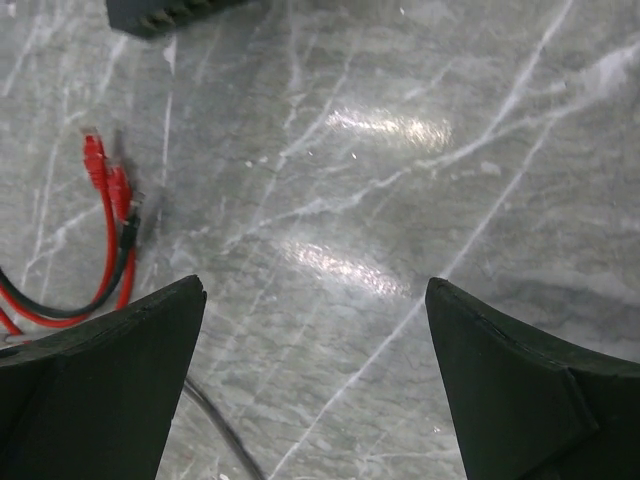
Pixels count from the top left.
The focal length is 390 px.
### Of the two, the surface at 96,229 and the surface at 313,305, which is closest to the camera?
The surface at 313,305

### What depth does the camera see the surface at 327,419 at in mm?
Around 236 mm

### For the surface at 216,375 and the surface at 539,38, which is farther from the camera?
The surface at 216,375

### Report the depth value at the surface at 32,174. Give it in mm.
Around 332 mm

